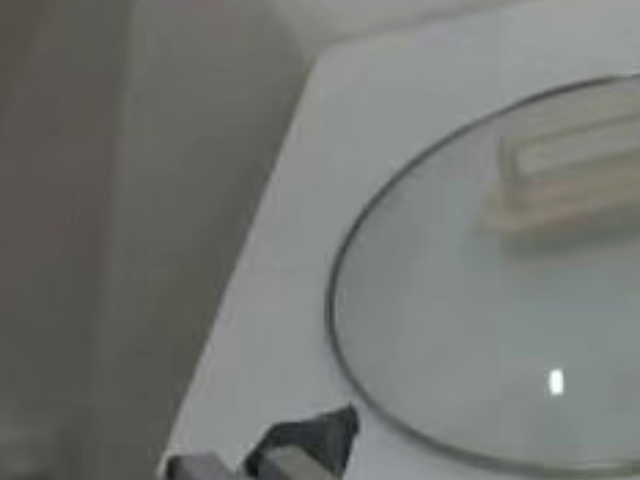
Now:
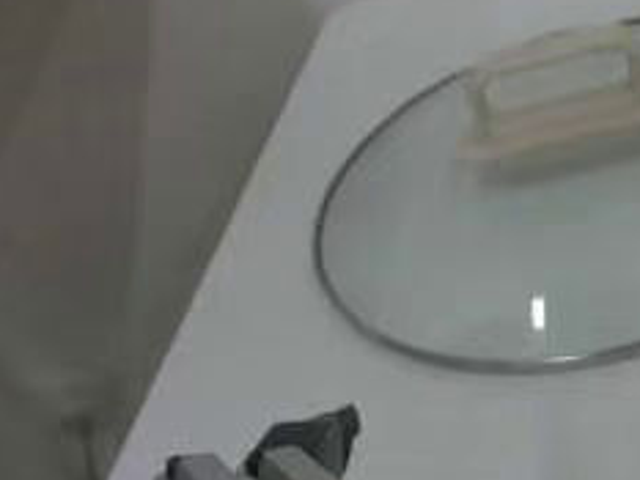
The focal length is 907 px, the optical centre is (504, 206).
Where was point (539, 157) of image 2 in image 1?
[570, 225]
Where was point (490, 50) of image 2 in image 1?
[499, 101]
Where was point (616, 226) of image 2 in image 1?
out of view
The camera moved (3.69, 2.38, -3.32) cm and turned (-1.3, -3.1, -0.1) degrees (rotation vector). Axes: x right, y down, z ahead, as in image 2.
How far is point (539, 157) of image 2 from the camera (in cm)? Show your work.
Same point in image 1: (570, 225)
Lens distortion: small
Without the rotation = (570, 225) rotated by (1.3, 3.1, 0.1) degrees = (620, 205)
Parallax in x = 620 − 539 = 81 px
Pixels from centre = 620 − 504 = 116 px
Depth = (focal length × move right − pixels from centre × move ahead) ÷ parallax = (907 × 3.69 − 116 × (-3.32)) ÷ 81 = (3346.83 − (-385.12)) ÷ 81 = 3731.95 ÷ 81 = 46.1 cm
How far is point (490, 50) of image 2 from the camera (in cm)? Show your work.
Same point in image 1: (499, 101)
Lens distortion: small
Without the rotation = (499, 101) rotated by (1.3, 3.1, 0.1) degrees = (548, 80)
Parallax in x = 548 − 490 = 58 px
Pixels from centre = 548 − 504 = 44 px
Depth = (focal length × move right − pixels from centre × move ahead) ÷ parallax = (907 × 3.69 − 44 × (-3.32)) ÷ 58 = (3346.83 − (-146.08)) ÷ 58 = 3492.91 ÷ 58 = 60.2 cm
